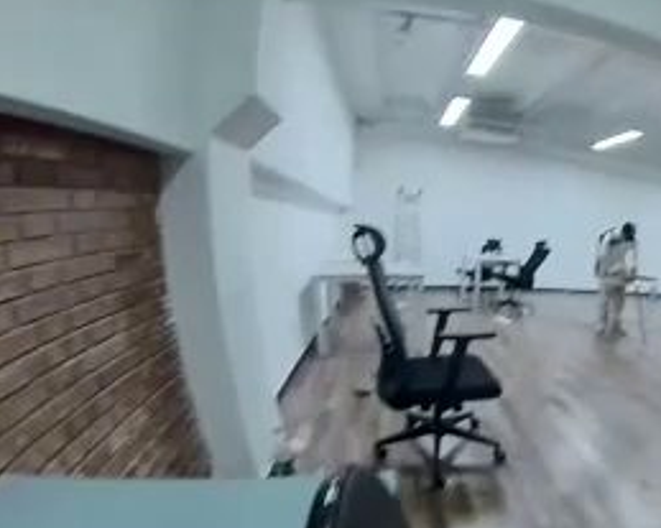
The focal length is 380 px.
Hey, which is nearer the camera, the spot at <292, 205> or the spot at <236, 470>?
The spot at <236, 470>.

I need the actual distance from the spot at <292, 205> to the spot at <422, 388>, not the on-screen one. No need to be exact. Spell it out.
Two hundred twenty-five centimetres.

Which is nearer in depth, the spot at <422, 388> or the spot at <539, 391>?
The spot at <422, 388>.

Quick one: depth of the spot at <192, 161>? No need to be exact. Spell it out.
One hundred fifty-one centimetres.

